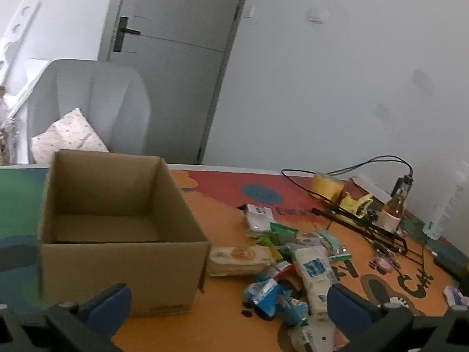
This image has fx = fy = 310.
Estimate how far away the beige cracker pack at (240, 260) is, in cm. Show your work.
Actual size ≈ 3.8 cm
Endpoints: (240, 247), (241, 275)
Size in the image = sqrt((241 - 240)^2 + (275 - 247)^2) = 28 px
Distance = focal length * actual size / size in the image = 310 * 3.8 / 28 = 42.1 cm
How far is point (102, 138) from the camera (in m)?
1.089
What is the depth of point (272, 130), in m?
1.608
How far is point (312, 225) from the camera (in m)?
0.606
